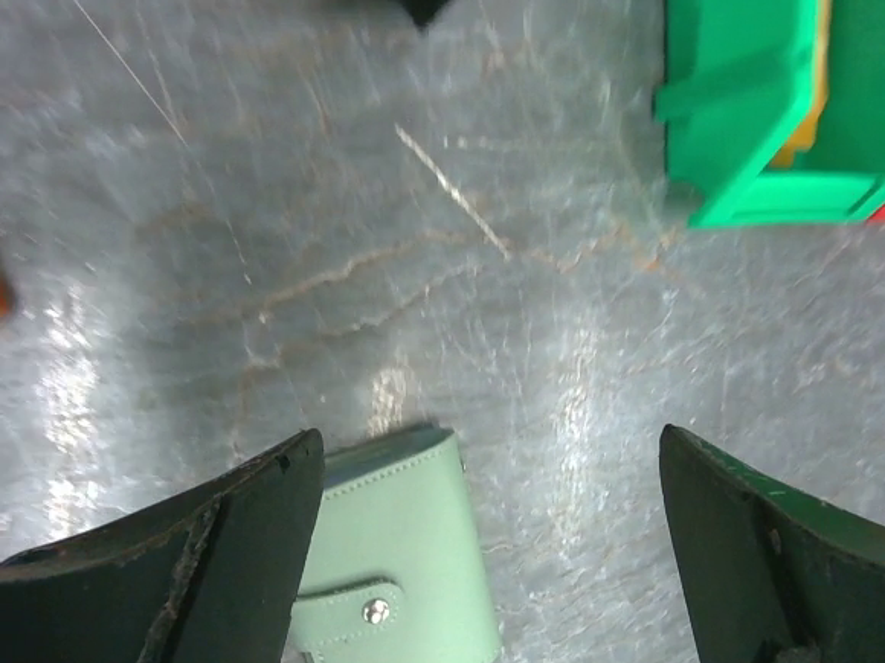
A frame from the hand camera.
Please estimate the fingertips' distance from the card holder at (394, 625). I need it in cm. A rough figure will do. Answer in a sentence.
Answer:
The gap between the jaw tips and the card holder at (394, 625) is about 12 centimetres.
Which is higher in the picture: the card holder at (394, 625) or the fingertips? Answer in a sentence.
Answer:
In the picture, the fingertips appear higher than the card holder at (394, 625).
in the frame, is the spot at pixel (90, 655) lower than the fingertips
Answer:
Yes.
